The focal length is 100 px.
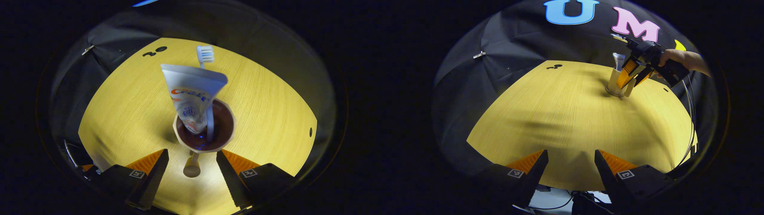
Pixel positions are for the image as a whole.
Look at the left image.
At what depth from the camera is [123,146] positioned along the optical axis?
0.21 m

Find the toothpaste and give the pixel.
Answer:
(191, 95)

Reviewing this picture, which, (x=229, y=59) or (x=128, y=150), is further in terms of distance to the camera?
(x=229, y=59)

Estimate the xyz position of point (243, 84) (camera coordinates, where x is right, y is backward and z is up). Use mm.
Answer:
(159, -249, 88)

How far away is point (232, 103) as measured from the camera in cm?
23.3

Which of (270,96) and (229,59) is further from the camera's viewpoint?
(229,59)

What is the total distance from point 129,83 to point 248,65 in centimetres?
43.9

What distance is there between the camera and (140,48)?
1.268 ft

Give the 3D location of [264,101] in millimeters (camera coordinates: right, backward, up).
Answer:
(225, -228, 32)

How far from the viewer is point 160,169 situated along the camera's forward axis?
94mm

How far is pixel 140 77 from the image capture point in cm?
28.0

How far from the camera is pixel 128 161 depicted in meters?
0.19

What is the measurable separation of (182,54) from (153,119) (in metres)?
0.29

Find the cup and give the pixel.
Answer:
(224, 126)

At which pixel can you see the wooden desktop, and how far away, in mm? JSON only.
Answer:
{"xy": [125, 113], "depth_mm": 239}

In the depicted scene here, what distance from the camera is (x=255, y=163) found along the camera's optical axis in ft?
0.26

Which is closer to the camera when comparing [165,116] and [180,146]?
[180,146]

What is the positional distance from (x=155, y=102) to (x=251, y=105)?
0.26 m

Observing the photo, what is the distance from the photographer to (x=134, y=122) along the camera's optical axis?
0.23m

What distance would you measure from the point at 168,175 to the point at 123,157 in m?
0.14
